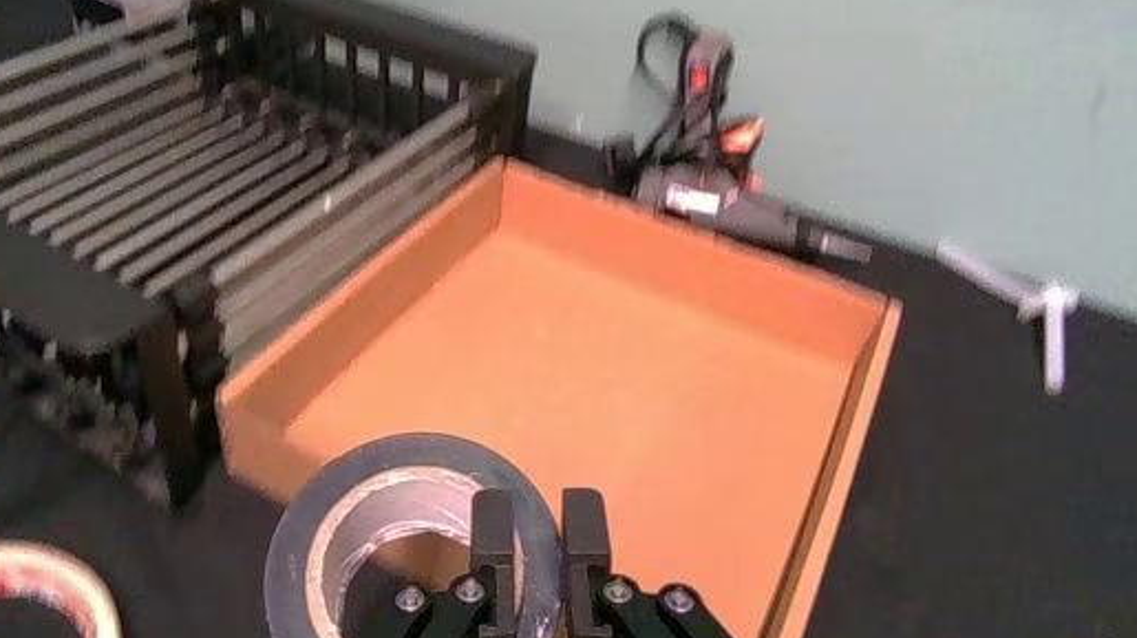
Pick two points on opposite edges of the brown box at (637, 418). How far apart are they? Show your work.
Real size ≈ 20.2 cm
Edge pixels: (324, 302), (846, 495)
Size in pixels = √((846 − 324)² + (495 − 302)²) = 557 px
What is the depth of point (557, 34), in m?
0.53
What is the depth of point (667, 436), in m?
0.35
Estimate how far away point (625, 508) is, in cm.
31.9
